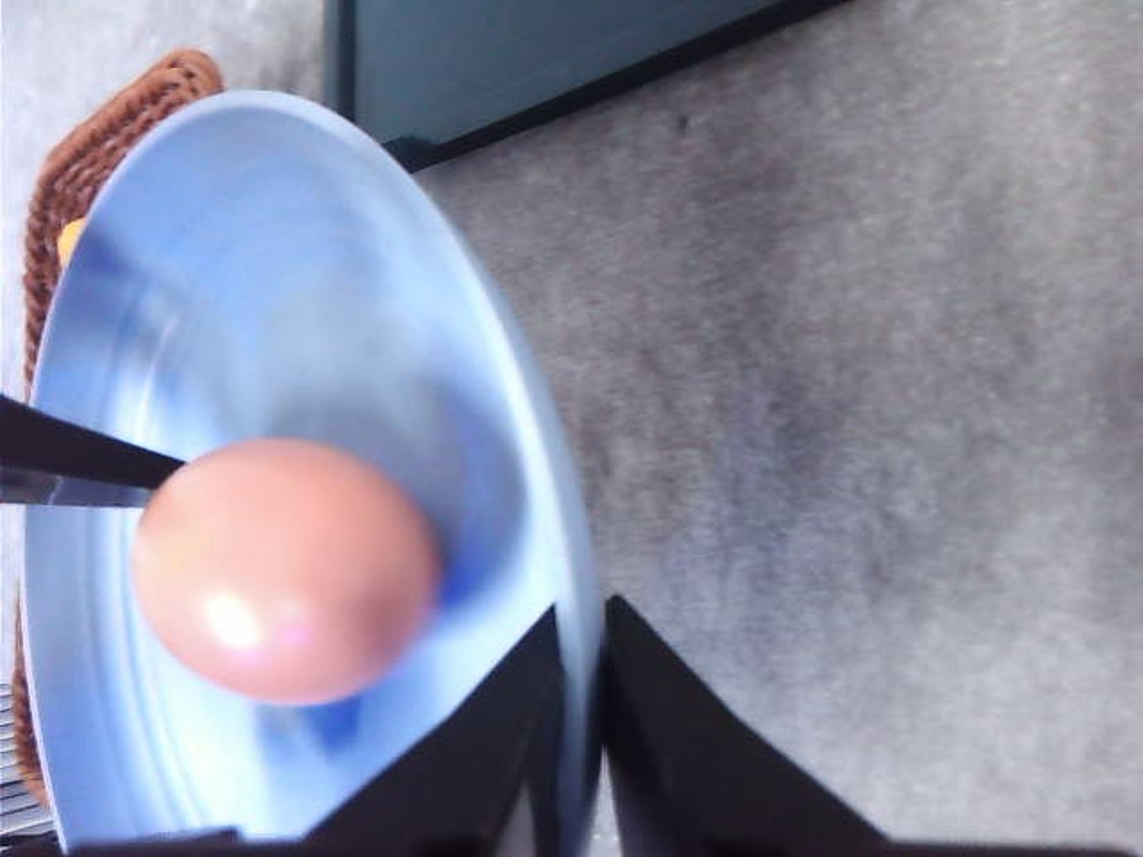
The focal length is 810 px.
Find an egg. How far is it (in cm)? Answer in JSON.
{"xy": [288, 563], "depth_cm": 13.6}
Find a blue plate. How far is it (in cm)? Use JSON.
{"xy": [268, 281], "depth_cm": 17.8}
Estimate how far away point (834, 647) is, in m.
0.179
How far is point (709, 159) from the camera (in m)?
0.205
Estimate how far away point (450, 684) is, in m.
0.147
